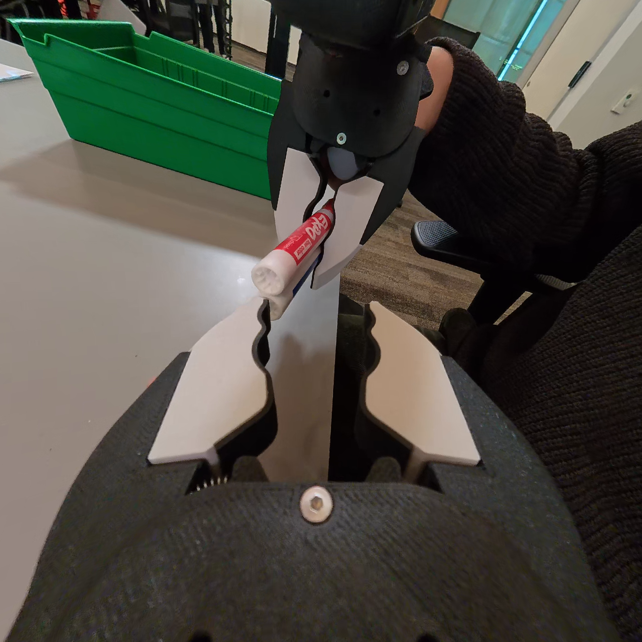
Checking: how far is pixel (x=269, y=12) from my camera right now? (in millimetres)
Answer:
4013
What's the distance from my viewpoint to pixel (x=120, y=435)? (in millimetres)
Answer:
66
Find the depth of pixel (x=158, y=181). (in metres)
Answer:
0.339
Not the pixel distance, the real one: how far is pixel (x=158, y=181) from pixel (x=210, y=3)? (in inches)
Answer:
165.7
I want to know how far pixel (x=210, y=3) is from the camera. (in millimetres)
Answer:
2876
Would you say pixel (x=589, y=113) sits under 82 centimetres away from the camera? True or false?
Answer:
False
